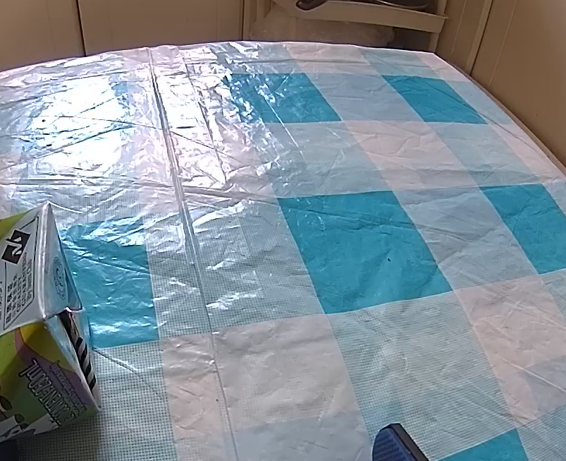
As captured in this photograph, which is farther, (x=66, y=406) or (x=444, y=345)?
(x=444, y=345)

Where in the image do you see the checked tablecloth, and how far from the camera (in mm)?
(337, 244), 166 mm

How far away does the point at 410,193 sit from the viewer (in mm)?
196

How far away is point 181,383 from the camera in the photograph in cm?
11.7

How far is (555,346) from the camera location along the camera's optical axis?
14.9 centimetres

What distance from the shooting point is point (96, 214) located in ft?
0.52

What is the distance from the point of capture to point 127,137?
19.6cm

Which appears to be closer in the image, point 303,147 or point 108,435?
point 108,435

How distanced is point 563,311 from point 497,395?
0.06 m

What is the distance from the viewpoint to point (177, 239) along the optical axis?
15.5 cm

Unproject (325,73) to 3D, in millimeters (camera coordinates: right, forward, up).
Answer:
(31, 271, 102)

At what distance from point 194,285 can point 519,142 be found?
0.24 meters

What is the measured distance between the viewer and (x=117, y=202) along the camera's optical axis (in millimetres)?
164

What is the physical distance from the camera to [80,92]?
0.731 ft

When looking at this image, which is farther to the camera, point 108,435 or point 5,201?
point 5,201

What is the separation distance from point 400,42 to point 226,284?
932 millimetres

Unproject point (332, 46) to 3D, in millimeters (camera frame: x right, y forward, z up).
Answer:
(41, 305, 137)

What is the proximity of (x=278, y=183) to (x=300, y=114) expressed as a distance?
61 mm
